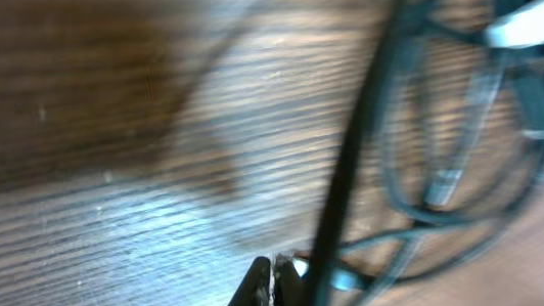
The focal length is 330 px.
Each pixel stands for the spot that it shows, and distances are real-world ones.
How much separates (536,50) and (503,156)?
4.7cm

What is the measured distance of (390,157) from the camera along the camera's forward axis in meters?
0.13

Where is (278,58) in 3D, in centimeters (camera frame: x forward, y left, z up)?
(9.5, -0.2, 2.7)

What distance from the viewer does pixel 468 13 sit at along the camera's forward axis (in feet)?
0.37

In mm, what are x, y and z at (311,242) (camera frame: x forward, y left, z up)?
(131, -16, -35)

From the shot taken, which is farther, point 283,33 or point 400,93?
point 400,93

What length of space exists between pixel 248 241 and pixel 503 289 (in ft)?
0.64

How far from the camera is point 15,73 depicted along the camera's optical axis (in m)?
0.07

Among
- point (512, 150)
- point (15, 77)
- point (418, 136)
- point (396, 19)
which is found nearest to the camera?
point (15, 77)

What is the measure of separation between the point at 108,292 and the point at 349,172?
0.09 meters

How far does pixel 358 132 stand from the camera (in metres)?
0.12

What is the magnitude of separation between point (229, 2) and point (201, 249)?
0.08 m

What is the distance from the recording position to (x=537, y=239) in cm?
19.9

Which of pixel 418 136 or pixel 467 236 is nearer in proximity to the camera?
pixel 418 136

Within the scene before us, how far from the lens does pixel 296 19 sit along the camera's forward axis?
0.09 meters

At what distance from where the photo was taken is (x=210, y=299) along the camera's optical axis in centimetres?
12.5

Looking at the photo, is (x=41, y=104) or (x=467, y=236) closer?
(x=41, y=104)

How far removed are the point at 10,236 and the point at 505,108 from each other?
182 millimetres

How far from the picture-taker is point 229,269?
0.400ft

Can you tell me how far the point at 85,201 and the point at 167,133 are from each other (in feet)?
0.10

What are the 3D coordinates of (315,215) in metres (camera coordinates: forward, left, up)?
(0.126, -0.017, -0.024)

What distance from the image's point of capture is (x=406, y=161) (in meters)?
0.13

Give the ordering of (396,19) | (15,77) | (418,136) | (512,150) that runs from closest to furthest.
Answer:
(15,77)
(396,19)
(418,136)
(512,150)
